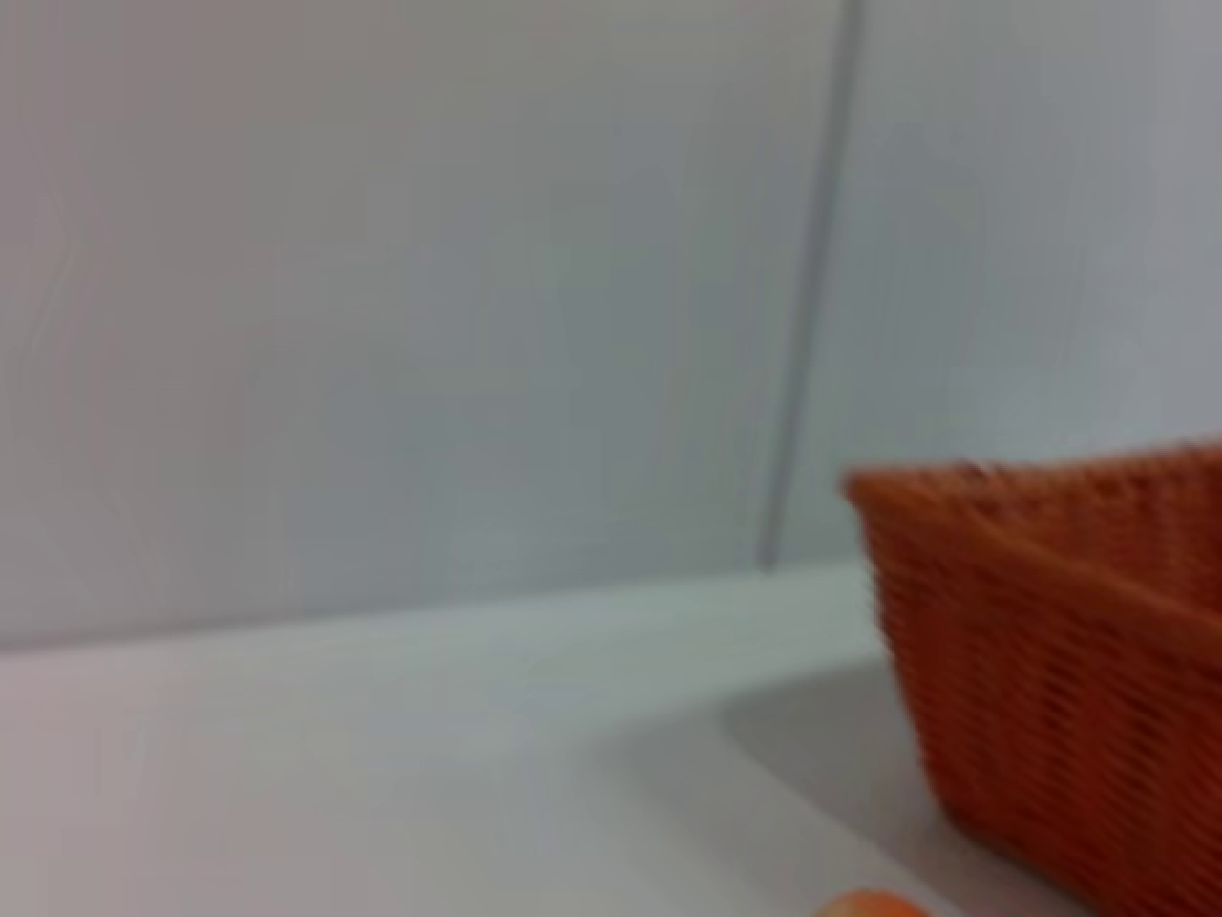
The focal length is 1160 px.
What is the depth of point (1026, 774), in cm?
37.7
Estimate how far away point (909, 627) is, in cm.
40.2
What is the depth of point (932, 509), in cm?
38.4
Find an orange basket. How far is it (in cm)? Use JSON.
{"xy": [1070, 671], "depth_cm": 35.1}
